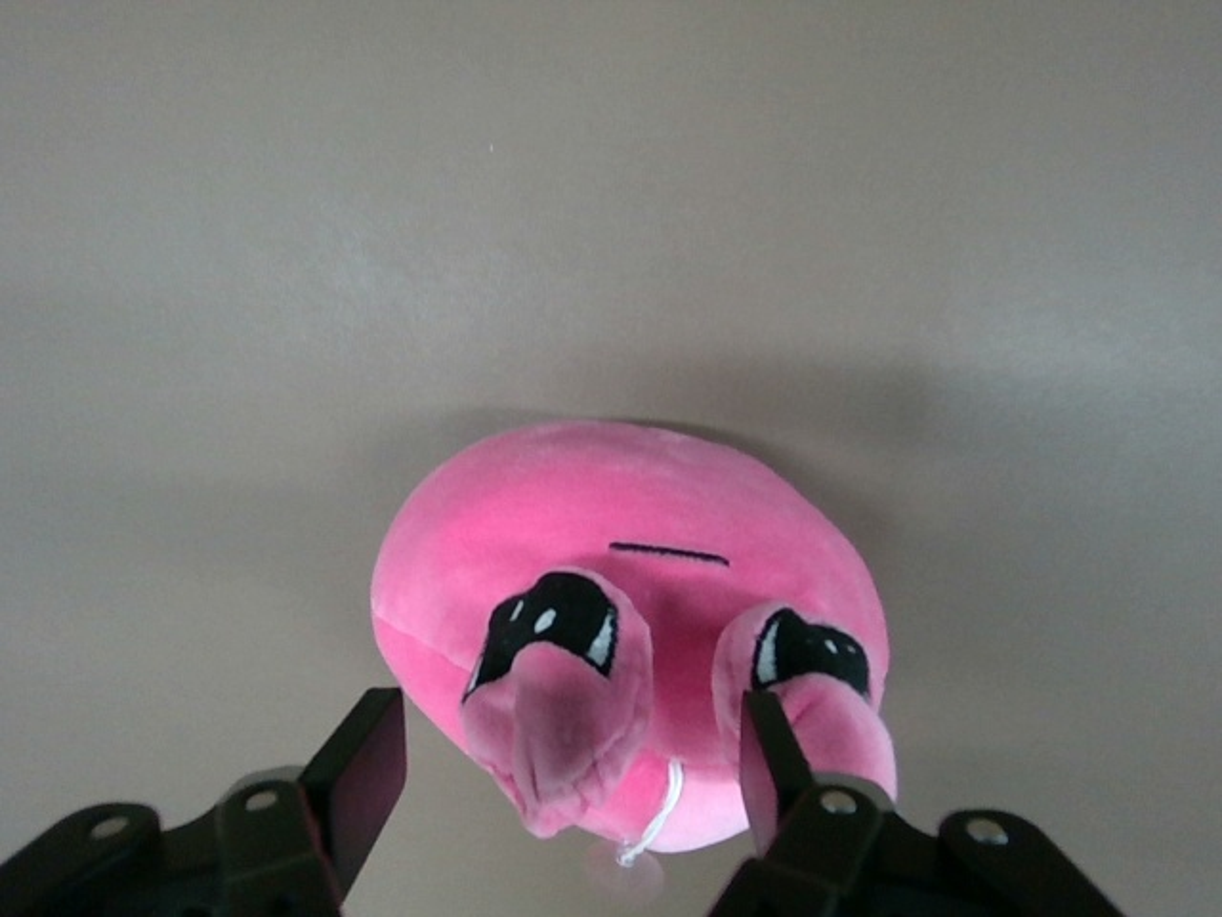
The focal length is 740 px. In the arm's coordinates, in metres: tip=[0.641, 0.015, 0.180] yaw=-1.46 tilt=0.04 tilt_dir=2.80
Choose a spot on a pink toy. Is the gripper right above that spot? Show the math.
Pink toy: at (587, 583)
Where the gripper would land: (570, 746)
Error right in the image ≈ 0.002 m
Error up in the image ≈ 0.030 m
Image right, in the arm's axes = (cos(yaw), sin(yaw)) = (cos(-1.46), sin(-1.46)) = (0.111, -0.994)
Image up, in the arm's axes = (-sin(yaw), cos(yaw)) = (0.994, 0.111)
Move = error right × image right + error up × image up = 0.002 × (0.111, -0.994) + 0.030 × (0.994, 0.111) = (0.030, 0.001) m
Target = tip + move = (0.641, 0.015) + (0.030, 0.001) = (0.671, 0.016) m
Distance to move = √(0.030² + 0.001²) = 0.030 m
Lined up (within 0.02 m)? 0.030 ≥ 0.02, so no
